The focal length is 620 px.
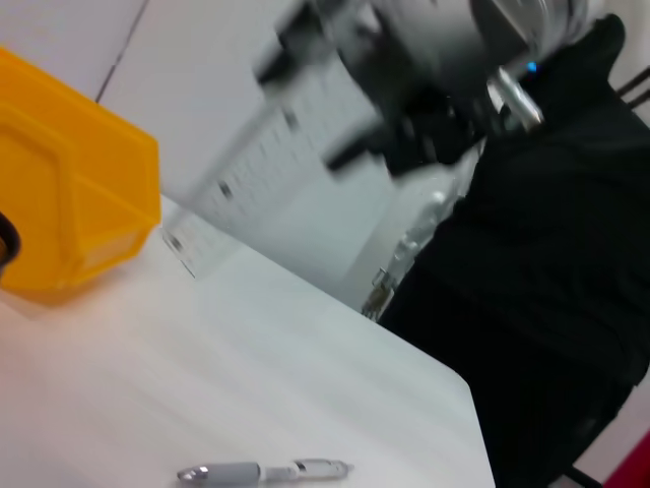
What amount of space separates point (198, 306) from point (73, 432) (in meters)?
0.227

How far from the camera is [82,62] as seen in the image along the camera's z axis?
0.715 metres

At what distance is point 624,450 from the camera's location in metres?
2.762

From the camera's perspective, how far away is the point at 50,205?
15.58 inches

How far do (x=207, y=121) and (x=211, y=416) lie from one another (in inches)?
18.49

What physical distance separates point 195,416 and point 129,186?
206mm

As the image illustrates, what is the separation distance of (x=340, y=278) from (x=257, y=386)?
0.367 m

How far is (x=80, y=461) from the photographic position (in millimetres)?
323

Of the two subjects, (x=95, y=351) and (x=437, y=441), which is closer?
(x=95, y=351)

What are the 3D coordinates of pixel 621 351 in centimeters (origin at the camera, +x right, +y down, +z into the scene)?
(42.4, 14.7, 87.4)

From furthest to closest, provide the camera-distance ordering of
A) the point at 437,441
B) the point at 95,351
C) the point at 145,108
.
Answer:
the point at 145,108 → the point at 437,441 → the point at 95,351

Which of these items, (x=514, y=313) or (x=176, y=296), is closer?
(x=176, y=296)

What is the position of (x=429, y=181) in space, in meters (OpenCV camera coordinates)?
(0.432, -0.252, 2.409)

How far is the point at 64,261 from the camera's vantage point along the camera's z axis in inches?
15.88

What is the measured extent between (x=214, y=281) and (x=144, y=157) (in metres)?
0.170

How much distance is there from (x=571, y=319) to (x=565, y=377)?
0.288ft

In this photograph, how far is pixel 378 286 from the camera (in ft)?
8.136

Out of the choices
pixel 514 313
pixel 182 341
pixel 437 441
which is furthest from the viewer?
pixel 514 313

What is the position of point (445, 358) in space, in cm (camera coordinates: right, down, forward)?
(20.3, 17.9, 98.8)

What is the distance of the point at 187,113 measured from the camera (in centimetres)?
79.2

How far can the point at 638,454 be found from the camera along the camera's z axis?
8.924 feet

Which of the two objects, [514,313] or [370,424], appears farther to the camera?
[514,313]

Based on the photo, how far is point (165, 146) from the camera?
0.805 metres
